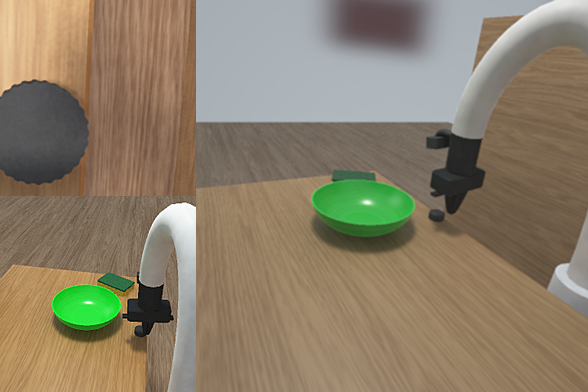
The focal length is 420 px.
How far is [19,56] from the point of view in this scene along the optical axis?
5.72 inches

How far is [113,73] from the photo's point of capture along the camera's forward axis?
2.985ft

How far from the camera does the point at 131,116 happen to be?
0.927 meters

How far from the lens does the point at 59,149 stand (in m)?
0.137

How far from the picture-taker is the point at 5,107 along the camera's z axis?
0.132 metres

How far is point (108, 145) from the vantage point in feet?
3.031

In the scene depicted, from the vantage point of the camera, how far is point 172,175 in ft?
3.144
